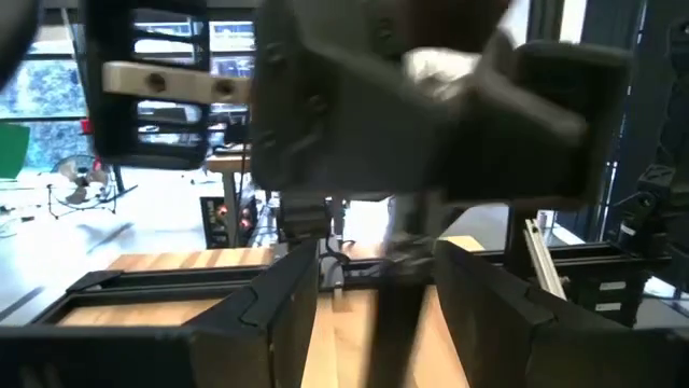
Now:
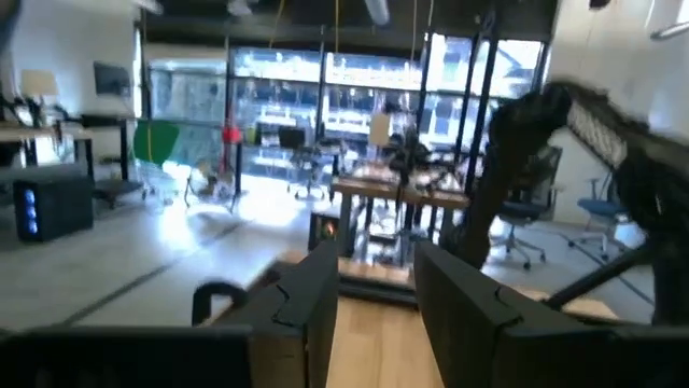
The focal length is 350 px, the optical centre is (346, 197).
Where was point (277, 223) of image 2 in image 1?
[175, 216]
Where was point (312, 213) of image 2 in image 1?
[201, 198]
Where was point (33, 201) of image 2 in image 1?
out of view
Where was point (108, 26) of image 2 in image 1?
out of view
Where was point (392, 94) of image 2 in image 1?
hidden
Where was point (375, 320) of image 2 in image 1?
hidden
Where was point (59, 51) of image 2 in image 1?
out of view
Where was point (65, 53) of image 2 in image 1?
out of view
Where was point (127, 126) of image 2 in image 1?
out of view
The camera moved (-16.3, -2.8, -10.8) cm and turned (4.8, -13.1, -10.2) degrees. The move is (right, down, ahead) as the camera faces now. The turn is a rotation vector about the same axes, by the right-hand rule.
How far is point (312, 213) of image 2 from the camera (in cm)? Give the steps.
Same point in image 1: (201, 198)
Lens distortion: small
Without the rotation = (201, 198) rotated by (-4.8, 13.1, 10.2) degrees = (287, 209)
Disparity in x = 287 - 312 = -25 px
Pixels from centre = 287 - 346 = -59 px
Depth = (focal length × move right - pixels from centre × move ahead) / disparity = (350 × (-16.3) - (-59) × (-10.8)) / (-25) = (-5705 - 637.2) / (-25) = -6342.2 / (-25) = 253.7 cm
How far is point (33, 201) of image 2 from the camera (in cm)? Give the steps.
Same point in image 1: out of view, so can't triangulate
Depth ≈ 258.7 cm
